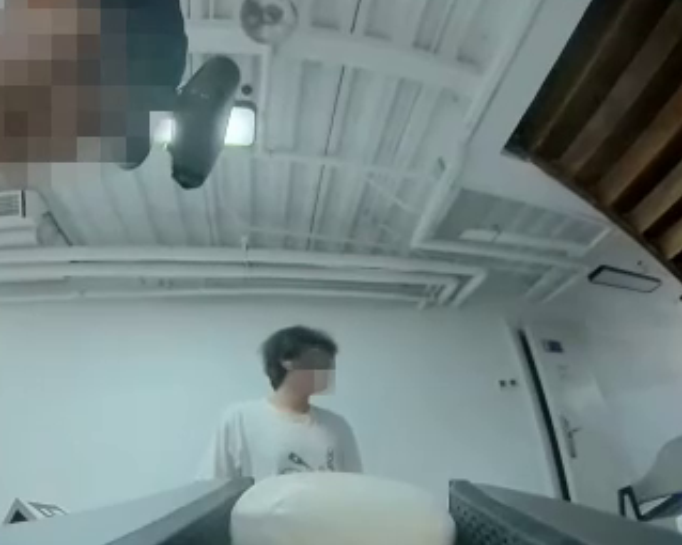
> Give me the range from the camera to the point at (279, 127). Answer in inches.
Around 67.5 inches
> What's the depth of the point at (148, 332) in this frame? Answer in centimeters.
Around 208.8 centimeters
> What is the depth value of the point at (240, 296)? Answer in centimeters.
Around 237.9 centimeters
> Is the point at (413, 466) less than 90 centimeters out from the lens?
No
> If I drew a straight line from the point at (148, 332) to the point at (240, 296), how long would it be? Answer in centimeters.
Around 72.2 centimeters
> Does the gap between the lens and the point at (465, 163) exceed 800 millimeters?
Yes
